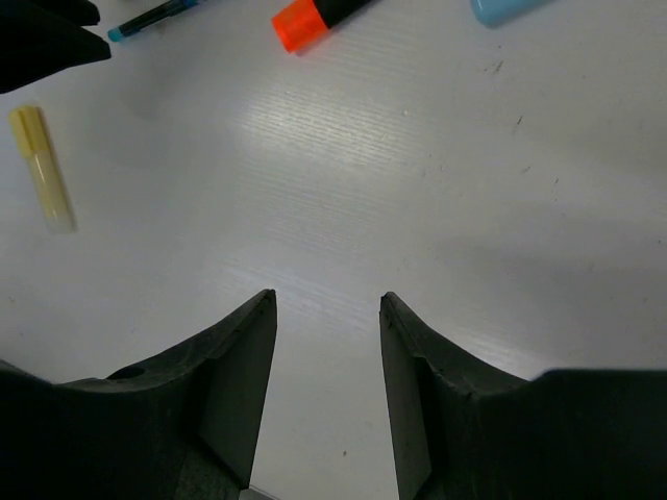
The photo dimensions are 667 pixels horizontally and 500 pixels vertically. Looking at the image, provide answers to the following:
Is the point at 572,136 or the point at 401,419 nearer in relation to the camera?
the point at 401,419

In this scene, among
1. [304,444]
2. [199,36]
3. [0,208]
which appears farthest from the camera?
[0,208]

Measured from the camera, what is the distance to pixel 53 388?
4.1 centimetres

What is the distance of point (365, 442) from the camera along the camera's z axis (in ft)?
1.115

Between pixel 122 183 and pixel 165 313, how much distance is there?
4.81 inches

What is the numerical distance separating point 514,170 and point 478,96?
5.2cm

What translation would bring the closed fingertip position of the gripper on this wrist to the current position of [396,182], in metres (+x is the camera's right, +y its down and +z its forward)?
(0.043, -0.064, 0.137)

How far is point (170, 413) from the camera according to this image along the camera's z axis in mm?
61

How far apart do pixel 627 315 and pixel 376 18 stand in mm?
251

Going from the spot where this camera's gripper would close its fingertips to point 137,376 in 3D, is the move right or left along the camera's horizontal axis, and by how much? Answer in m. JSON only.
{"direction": "left", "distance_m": 0.031}

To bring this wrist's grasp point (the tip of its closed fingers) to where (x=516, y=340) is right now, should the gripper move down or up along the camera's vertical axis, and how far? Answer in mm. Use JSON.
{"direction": "down", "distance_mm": 46}

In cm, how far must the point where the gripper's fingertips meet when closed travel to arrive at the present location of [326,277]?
16.9

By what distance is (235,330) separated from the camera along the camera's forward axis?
10.3 cm

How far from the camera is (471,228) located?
0.277 m

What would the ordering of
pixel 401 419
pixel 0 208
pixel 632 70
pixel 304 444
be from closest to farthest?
pixel 401 419
pixel 632 70
pixel 304 444
pixel 0 208

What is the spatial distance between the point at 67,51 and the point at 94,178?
13.6 cm

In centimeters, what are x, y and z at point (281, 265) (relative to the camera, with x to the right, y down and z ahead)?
(-4.9, 1.4, 32.8)

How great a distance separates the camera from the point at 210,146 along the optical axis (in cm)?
32.4

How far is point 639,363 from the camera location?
0.861 feet

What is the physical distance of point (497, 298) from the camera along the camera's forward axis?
0.281m

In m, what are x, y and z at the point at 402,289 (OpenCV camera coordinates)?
(0.044, 0.031, 0.301)

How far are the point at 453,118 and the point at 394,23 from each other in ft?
0.238

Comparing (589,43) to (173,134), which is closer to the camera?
(589,43)

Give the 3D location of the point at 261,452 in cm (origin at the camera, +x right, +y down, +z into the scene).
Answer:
(-7.6, 19.1, 37.8)

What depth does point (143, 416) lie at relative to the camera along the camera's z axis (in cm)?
5.3

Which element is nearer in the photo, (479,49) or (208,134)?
(479,49)

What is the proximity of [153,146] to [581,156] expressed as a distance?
31.9 cm
